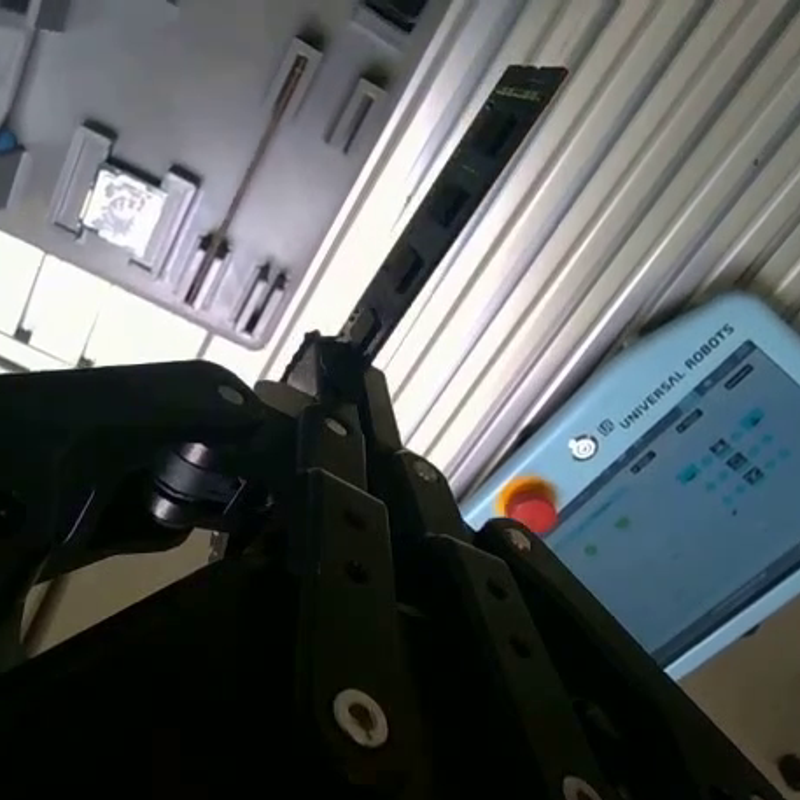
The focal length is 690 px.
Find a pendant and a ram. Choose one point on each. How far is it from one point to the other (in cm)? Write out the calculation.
Pendant: pixel (688, 475), depth: about 42.8 cm
Ram: pixel (461, 175), depth: about 14.6 cm
Difference in the image plane: about 21.8 cm
Depth difference = 42.8 - 14.6 = 28.2 cm
Total distance = sqrt(difference in the image plane^2 + depth difference^2) = sqrt(21.8^2 + 28.2^2) = 35.6 cm
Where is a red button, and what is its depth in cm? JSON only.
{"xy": [526, 505], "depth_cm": 40.9}
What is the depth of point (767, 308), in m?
0.377
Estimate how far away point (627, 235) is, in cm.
38.8
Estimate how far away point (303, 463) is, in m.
0.105
